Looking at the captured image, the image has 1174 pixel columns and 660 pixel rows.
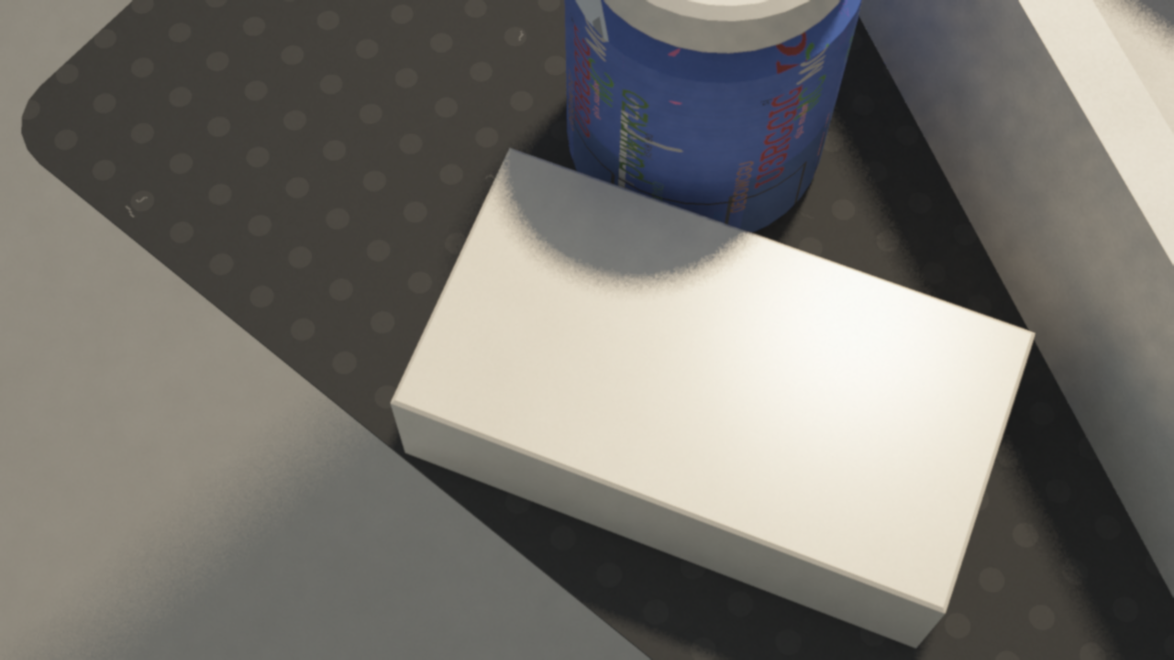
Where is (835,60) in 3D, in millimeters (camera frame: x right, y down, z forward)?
(50, -54, 346)

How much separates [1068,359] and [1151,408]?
3.3 centimetres

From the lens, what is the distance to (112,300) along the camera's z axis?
1368 mm

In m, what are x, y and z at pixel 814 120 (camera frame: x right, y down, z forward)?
(0.048, -0.044, 0.365)

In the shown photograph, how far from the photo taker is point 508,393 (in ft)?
1.16

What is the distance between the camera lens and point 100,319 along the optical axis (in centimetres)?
136.1

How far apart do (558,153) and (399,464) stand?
3.033 feet

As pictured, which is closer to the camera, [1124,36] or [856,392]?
[856,392]

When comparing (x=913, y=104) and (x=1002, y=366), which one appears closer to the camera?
(x=1002, y=366)

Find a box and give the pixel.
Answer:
(714,396)

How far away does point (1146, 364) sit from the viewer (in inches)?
13.59

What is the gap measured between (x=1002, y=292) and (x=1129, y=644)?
3.31 inches

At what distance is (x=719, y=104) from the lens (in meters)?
0.34

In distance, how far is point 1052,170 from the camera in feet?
1.16

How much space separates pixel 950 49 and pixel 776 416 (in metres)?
0.10

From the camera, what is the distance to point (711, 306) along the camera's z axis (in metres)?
0.36

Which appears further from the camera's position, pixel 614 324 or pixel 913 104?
pixel 913 104

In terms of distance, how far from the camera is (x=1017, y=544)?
377mm
